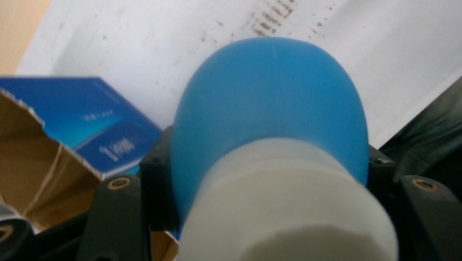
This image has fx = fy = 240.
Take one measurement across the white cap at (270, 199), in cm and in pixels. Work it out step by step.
Actual size ~ 4.7 cm
Opposite edges: (195, 199), (375, 199)
Size in pixels = 375 - 195 = 180 px
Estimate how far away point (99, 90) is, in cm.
33.1
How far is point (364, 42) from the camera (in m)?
0.309
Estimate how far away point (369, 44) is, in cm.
30.8
